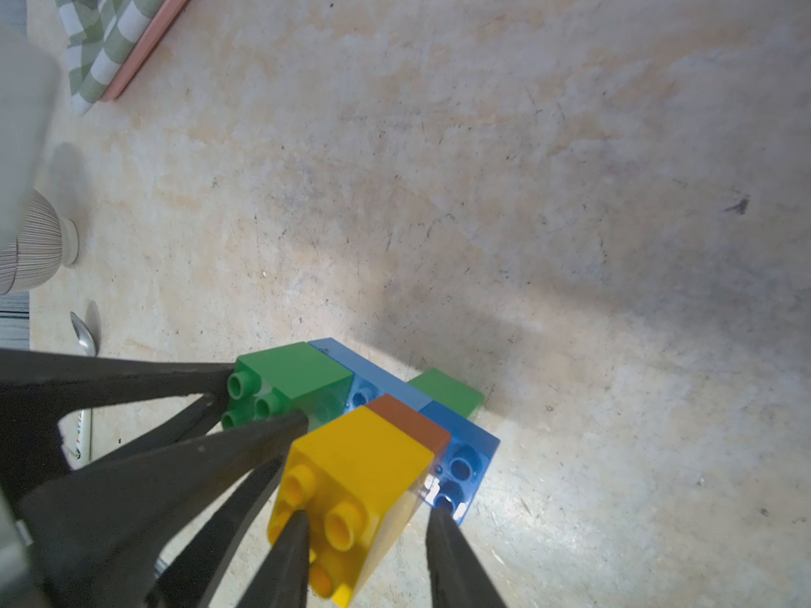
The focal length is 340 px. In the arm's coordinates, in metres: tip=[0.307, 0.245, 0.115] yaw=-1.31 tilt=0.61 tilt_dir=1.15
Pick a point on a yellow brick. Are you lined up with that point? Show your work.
Yellow brick: pixel (356, 456)
Spot straight below the gripper: (376, 516)
Error right in the picture ≈ -0.004 m
Error up in the picture ≈ 0.017 m
Picture right, in the arm's axes = (cos(yaw), sin(yaw)) = (cos(-1.31), sin(-1.31)) = (0.258, -0.966)
Picture up, in the arm's axes = (-sin(yaw), cos(yaw)) = (0.966, 0.258)
Move = error right × picture right + error up × picture up = -0.004 × (0.258, -0.966) + 0.017 × (0.966, 0.258) = (0.015, 0.008) m
Goal = tip + move = (0.307, 0.245) + (0.015, 0.008) = (0.322, 0.253) m
Length of the move = √(0.015² + 0.008²) = 0.017 m
Lined up (within 0.02 m)? 0.017 < 0.02, so yes
